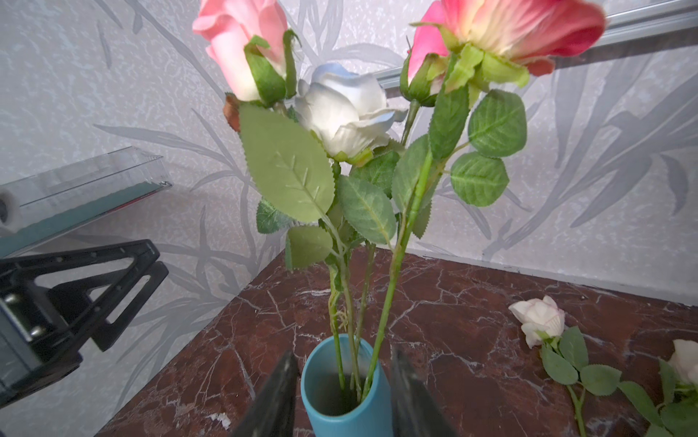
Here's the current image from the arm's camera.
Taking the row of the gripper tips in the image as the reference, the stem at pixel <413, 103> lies above it.
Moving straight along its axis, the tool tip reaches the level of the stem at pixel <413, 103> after 0.137 m.
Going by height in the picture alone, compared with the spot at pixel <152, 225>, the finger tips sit lower.
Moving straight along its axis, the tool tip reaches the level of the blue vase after 0.041 m.
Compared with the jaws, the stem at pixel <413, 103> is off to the right.
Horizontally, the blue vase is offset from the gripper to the right.
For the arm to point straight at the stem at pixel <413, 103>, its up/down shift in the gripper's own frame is 0.078 m up.
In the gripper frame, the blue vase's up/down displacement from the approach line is 0.125 m down.
